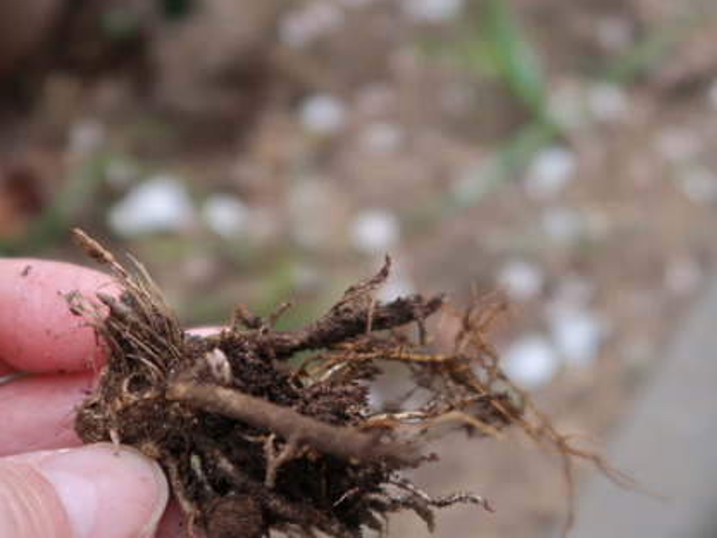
the spot at (559, 357) depth	0.462 m
depth of the white pebble seen at (152, 207)	0.485 m
farthest of the spot at (16, 330) and the spot at (626, 111)	The spot at (626, 111)
distance from the white pebble seen at (152, 207) to the spot at (559, 357)	0.151 m
the spot at (716, 404) depth value	0.439 m
